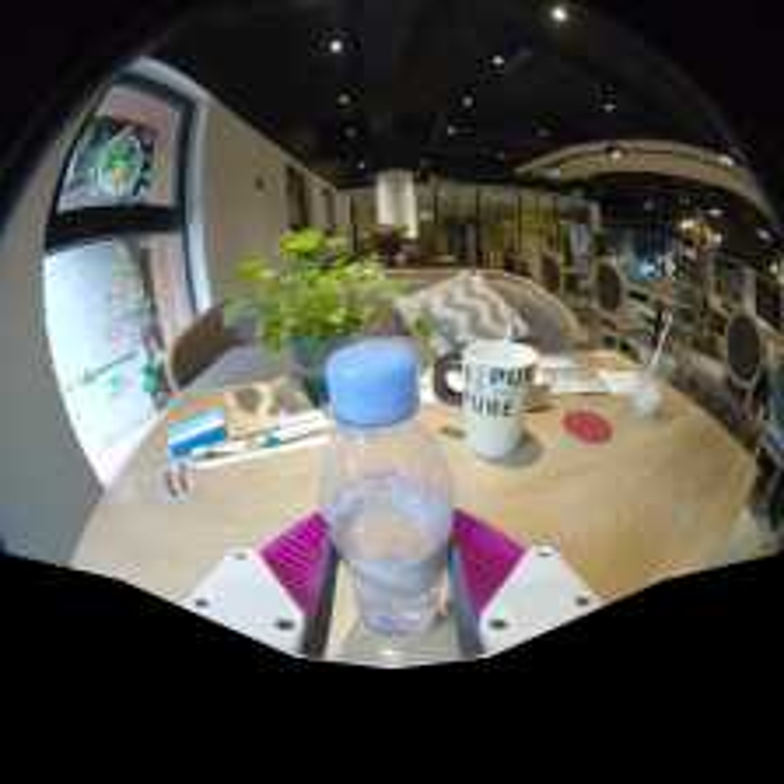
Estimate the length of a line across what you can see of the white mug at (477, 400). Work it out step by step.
True size ≈ 13.6 cm
Edges: (468, 444), (491, 341)
Size in pixels = √((491 − 468)² + (444 − 341)²) = 106 px
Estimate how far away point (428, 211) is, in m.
5.267
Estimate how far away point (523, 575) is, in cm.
7.8
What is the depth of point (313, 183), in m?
3.977
